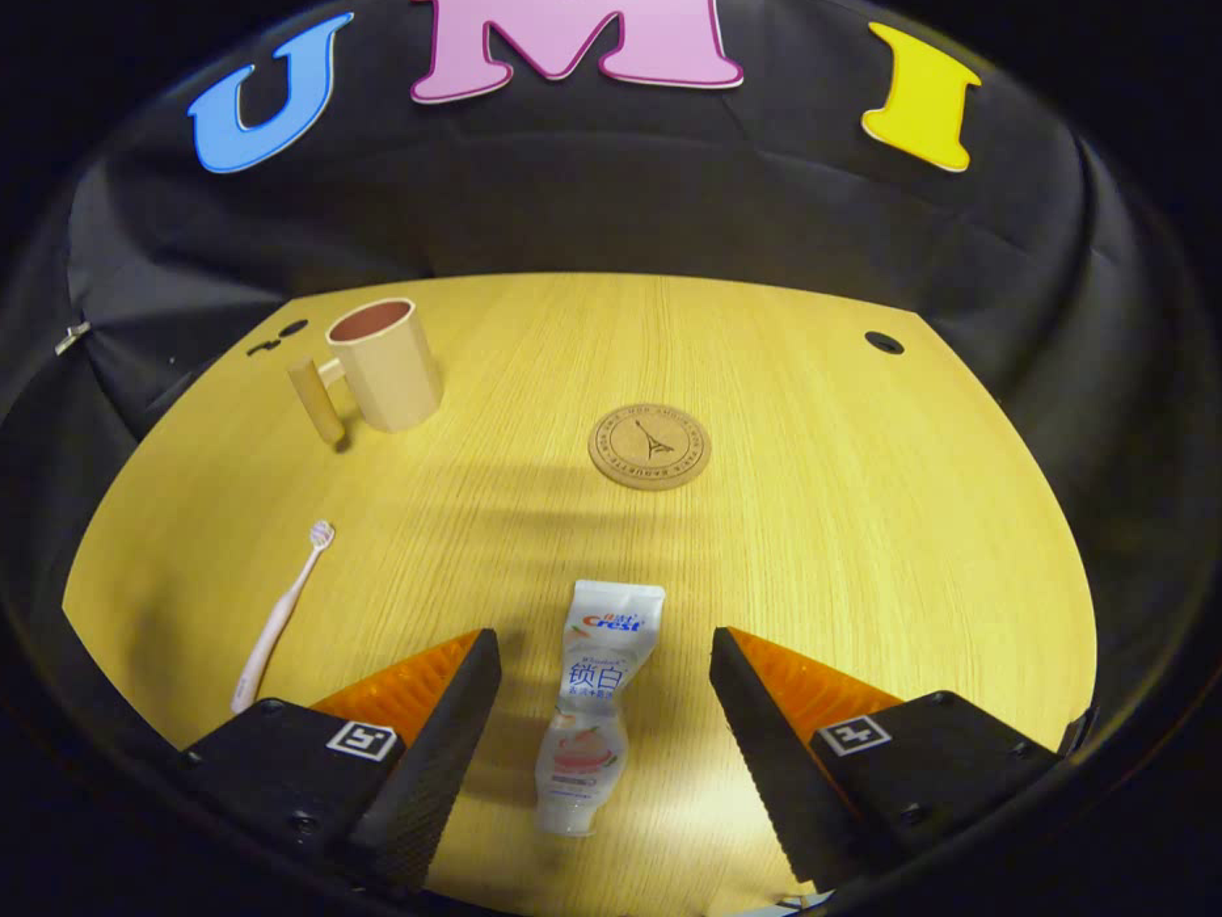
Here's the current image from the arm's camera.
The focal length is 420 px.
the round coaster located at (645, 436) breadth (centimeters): 9.2
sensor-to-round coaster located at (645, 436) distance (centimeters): 32.9
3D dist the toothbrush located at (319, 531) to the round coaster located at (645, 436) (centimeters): 26.2
